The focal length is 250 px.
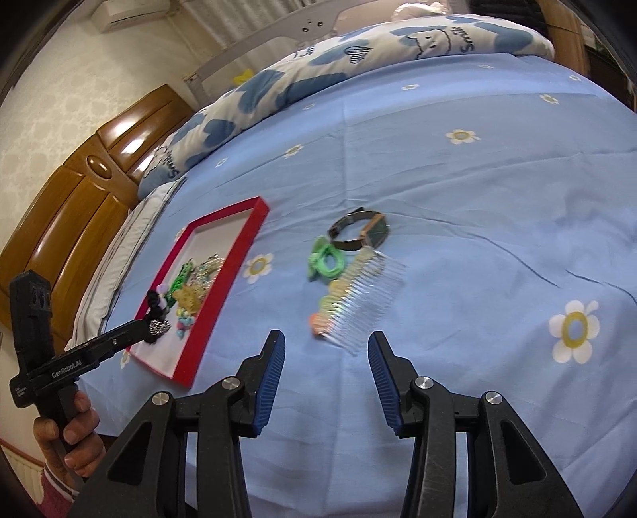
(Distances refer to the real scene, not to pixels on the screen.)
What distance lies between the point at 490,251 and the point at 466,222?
0.041m

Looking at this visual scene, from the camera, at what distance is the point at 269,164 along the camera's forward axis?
0.478m

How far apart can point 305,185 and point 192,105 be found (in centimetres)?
172.9

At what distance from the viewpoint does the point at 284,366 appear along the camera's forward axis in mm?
197

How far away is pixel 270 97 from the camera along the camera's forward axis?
70.2 cm

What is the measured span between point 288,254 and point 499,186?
25.4cm

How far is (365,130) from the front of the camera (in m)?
0.386

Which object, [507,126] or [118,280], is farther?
[118,280]

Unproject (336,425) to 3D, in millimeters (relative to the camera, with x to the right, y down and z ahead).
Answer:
(9, 105, 147)

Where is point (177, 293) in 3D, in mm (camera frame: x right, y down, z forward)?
(-193, 26, 282)

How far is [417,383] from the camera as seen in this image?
0.076 metres

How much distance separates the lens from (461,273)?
0.576ft

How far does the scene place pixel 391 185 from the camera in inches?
10.81

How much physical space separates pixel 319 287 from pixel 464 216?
0.519ft

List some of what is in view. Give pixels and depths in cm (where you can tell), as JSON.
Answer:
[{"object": "striped pillow", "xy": [131, 239], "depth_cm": 62.0}, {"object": "wooden headboard", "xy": [80, 191]}, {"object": "watch", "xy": [358, 231]}, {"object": "comb", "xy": [358, 299], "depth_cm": 20.5}]

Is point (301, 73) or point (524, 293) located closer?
point (524, 293)

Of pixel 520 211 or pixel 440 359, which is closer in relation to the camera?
pixel 440 359

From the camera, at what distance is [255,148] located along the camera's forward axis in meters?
0.596
